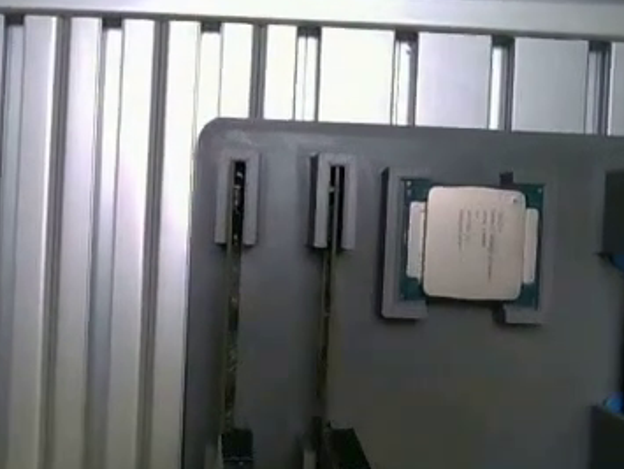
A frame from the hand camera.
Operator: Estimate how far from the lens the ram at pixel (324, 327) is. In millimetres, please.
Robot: 271
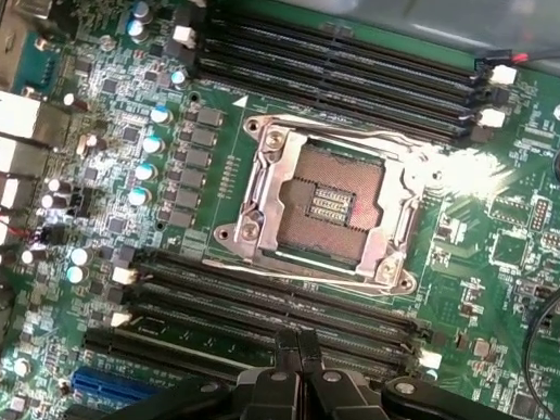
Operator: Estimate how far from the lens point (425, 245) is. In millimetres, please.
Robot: 213
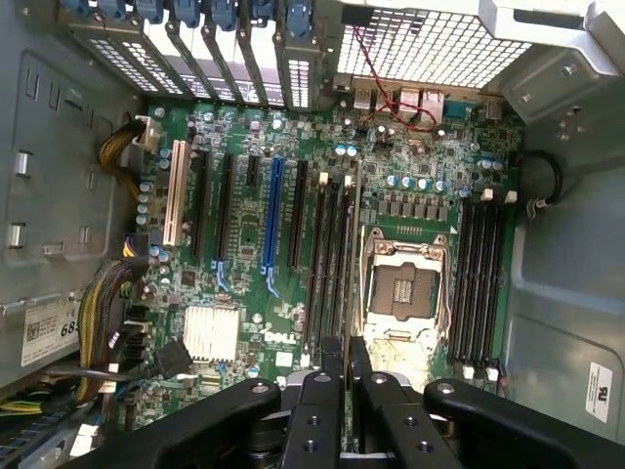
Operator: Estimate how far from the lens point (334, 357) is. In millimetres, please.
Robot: 134
